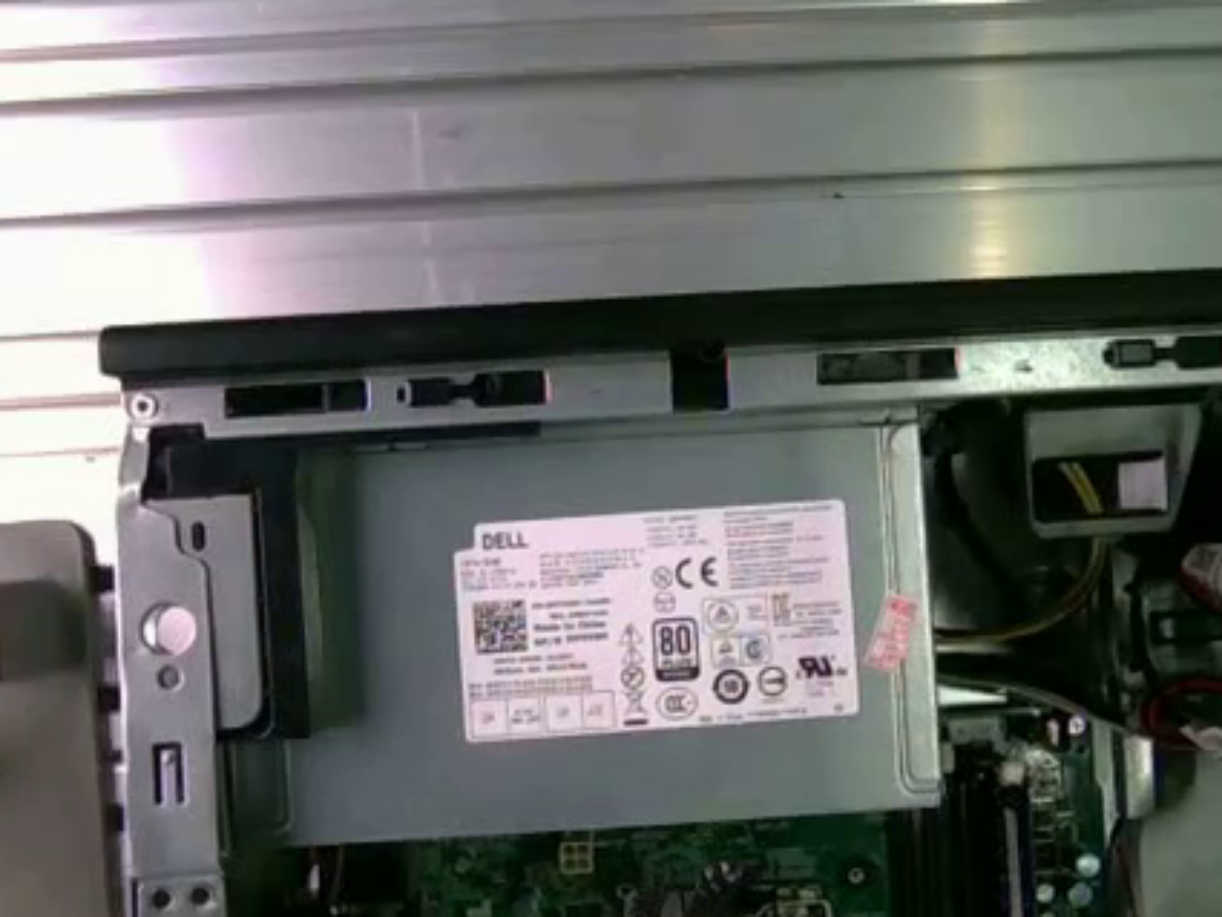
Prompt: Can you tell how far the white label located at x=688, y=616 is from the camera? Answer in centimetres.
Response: 22.5 cm

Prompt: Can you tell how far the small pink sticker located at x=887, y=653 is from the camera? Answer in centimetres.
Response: 22.5 cm

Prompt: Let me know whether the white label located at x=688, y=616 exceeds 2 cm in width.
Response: yes

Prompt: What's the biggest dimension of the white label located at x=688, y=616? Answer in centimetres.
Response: 7.7 cm

